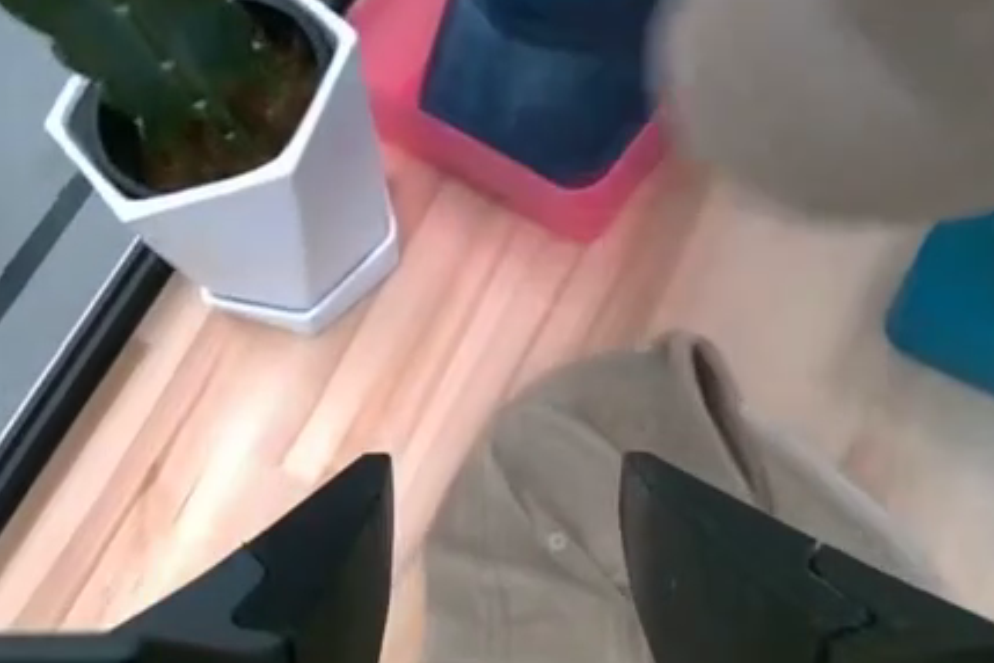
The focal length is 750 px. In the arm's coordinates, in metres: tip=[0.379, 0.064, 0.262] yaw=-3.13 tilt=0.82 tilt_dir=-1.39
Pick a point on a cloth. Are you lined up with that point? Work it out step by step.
Cloth: pixel (536, 629)
Spot straight below the gripper: (567, 648)
Gap right in the picture ~ -0.013 m
Gap up in the picture ~ 0.008 m
Picture right, in the arm's axes = (cos(yaw), sin(yaw)) = (cos(-3.13), sin(-3.13)) = (-1.000, -0.012)
Picture up, in the arm's axes = (-sin(yaw), cos(yaw)) = (0.012, -1.000)
Move = gap right * picture right + gap up * picture up = -0.013 * (-1.000, -0.012) + 0.008 * (0.012, -1.000) = (0.013, -0.008) m
Target = tip + move = (0.379, 0.064) + (0.013, -0.008) = (0.392, 0.056) m
Length of the move = sqrt(0.013**2 + (-0.008)**2) = 0.015 m
Lined up (within 0.02 m)? 0.015 < 0.02, so yes
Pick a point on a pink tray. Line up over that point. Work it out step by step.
Pink tray: pixel (397, 15)
Spot straight below the gripper: (567, 648)
Gap right in the picture ~ -0.076 m
Gap up in the picture ~ 0.358 m
Picture right, in the arm's axes = (cos(yaw), sin(yaw)) = (cos(-3.13), sin(-3.13)) = (-1.000, -0.012)
Picture up, in the arm's axes = (-sin(yaw), cos(yaw)) = (0.012, -1.000)
Move = gap right * picture right + gap up * picture up = -0.076 * (-1.000, -0.012) + 0.358 * (0.012, -1.000) = (0.080, -0.357) m
Target = tip + move = (0.379, 0.064) + (0.080, -0.357) = (0.459, -0.293) m
Length of the move = sqrt(0.080**2 + (-0.357)**2) = 0.366 m
Lined up before moving (within 0.02 m)? 0.366 >= 0.02, so no
